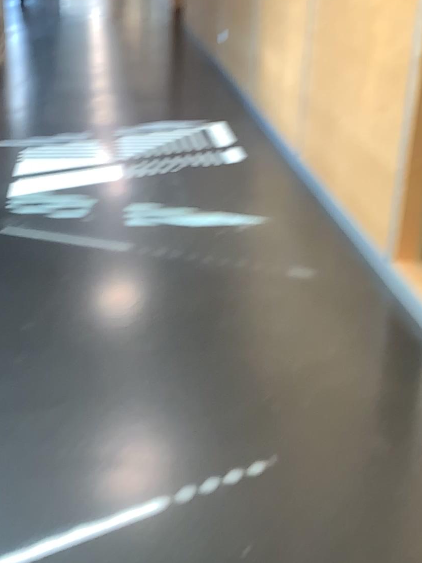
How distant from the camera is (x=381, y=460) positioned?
2.46 metres

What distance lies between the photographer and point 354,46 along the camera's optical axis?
3.92m

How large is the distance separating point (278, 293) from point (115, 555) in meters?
1.56

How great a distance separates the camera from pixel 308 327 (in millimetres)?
3144

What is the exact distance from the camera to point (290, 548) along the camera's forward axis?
6.95 feet

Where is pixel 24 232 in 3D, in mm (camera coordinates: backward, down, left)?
(-3838, -233, 893)

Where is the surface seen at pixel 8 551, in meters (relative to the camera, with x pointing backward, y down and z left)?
(-2.05, 0.67, 0.50)

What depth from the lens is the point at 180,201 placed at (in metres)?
4.33

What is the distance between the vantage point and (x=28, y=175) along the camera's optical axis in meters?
4.65

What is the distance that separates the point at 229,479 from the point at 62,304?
1.17m

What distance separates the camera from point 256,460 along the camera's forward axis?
2.42 m

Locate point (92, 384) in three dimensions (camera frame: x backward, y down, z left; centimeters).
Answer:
(-275, 35, 40)

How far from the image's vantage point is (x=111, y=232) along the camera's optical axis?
3.87 meters

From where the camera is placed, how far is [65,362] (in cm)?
286
